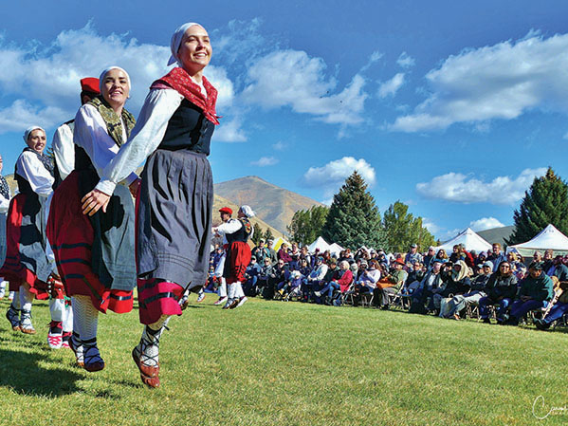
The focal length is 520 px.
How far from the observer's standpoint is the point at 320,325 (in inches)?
331

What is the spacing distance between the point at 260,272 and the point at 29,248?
1432cm

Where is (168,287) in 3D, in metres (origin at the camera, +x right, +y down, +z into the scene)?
(-0.68, 0.44, 3.02)

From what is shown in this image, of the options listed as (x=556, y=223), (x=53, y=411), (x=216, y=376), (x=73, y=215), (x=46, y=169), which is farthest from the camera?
(x=556, y=223)

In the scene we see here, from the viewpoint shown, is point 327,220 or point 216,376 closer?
point 216,376

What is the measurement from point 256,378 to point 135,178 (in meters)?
1.83

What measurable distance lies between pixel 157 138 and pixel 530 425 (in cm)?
288

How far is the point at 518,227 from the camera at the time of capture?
191 feet

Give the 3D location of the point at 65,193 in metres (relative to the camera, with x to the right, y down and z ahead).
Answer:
(-1.49, -0.14, 3.46)

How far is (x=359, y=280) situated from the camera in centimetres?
1644

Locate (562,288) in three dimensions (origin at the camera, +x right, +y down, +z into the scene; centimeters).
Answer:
(610, 167, 1184)

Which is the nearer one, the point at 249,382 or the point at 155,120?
the point at 155,120

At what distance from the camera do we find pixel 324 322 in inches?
359

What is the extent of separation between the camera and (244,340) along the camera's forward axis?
6267mm

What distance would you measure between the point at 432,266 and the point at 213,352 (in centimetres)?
1063

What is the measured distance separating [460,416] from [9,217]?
181 inches

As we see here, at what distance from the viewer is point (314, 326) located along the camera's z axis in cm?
820

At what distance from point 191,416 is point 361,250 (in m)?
19.0

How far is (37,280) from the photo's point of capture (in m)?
5.14

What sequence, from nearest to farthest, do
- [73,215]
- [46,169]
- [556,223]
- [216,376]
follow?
1. [73,215]
2. [216,376]
3. [46,169]
4. [556,223]

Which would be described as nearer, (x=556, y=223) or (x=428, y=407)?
(x=428, y=407)

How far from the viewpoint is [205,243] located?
10.9ft

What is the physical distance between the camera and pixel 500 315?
40.2 ft
